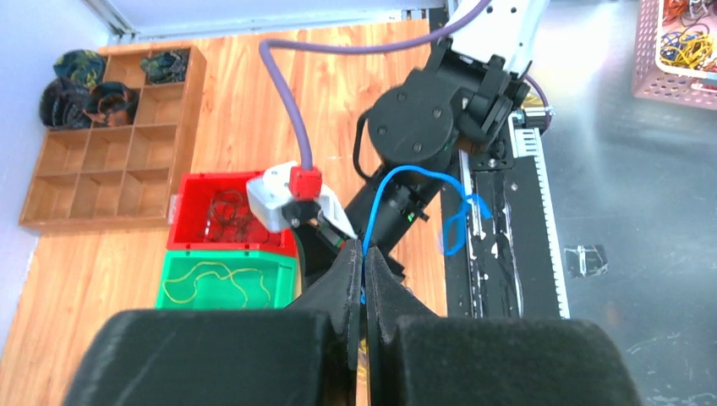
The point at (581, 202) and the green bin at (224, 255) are 53.3 cm apart.
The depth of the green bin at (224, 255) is 50.7 cm.
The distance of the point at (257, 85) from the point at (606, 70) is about 62.8 cm.
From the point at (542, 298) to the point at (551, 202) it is 14.8 cm.
